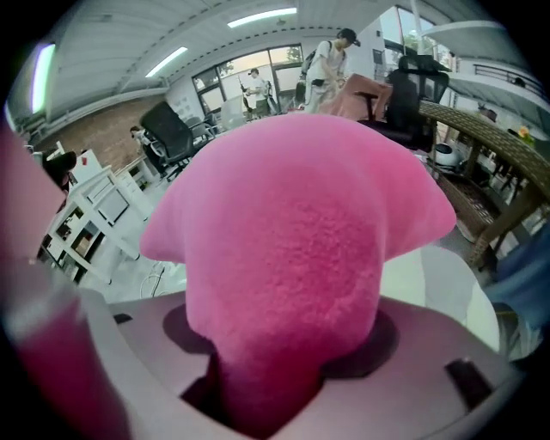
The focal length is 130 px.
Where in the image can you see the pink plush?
[292, 249]

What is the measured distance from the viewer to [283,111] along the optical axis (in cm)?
361.3

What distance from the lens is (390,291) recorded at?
0.270 m

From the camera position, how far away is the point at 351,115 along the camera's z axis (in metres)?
0.989

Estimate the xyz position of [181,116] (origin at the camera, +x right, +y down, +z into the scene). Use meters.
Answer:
(-3.285, -3.496, 3.125)

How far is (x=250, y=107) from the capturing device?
3169mm

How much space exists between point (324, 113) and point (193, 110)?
4548 mm

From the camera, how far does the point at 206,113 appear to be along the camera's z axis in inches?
142.67

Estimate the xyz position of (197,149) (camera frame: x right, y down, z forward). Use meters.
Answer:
(-0.806, -0.696, 1.082)

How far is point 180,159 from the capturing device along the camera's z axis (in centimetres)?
107.8

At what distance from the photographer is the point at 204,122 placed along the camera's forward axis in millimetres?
1075

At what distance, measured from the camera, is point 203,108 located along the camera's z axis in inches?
135.85
